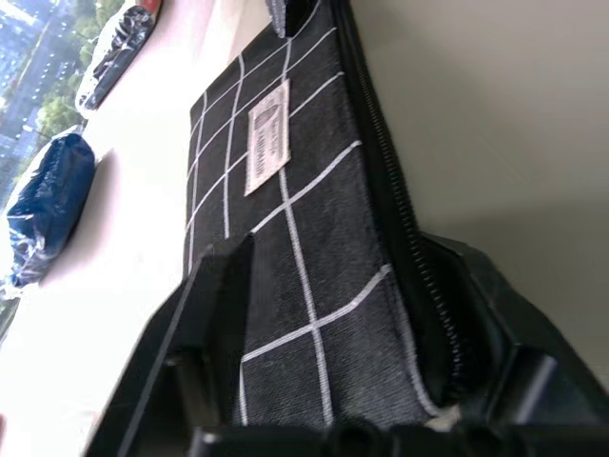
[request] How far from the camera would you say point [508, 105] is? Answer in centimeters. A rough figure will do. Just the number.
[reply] 10
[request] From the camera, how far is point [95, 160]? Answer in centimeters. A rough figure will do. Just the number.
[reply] 47
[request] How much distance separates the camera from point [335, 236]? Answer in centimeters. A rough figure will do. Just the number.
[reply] 11
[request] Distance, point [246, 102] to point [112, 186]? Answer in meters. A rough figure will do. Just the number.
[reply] 0.24
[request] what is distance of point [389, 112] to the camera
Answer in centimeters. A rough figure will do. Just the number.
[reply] 13
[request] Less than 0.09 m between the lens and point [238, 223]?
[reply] No.
